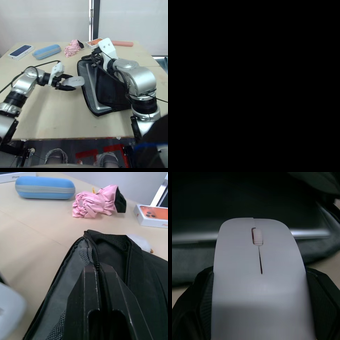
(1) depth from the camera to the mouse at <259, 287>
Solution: 3.0 inches.
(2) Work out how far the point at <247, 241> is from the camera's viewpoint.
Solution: 3.6 inches.
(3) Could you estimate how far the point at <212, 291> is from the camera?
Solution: 2.8 inches.
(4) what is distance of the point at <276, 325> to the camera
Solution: 2.7 inches.
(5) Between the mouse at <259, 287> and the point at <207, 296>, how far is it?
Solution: 1.1 inches.
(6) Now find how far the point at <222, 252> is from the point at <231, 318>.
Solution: 1.5 inches.
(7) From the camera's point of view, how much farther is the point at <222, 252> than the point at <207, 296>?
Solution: 0.8 inches.
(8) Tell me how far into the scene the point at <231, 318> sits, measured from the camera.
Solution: 2.7 inches.
